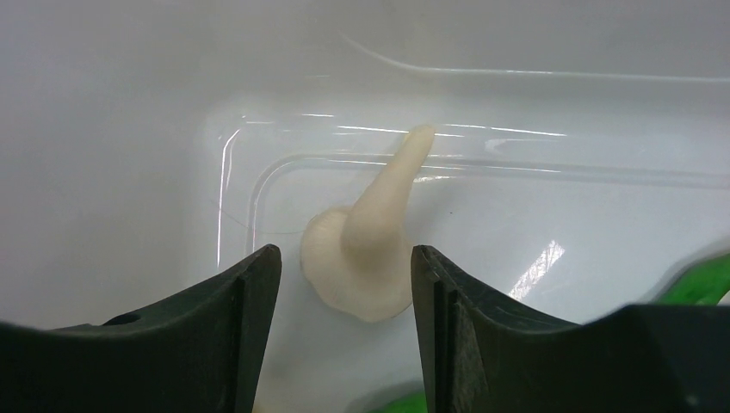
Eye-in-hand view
the white toy mushroom at [355, 245] depth along approach from the jaw tips: 1.9 cm
fingertips → the green pod at [701, 287]: 17.7 cm
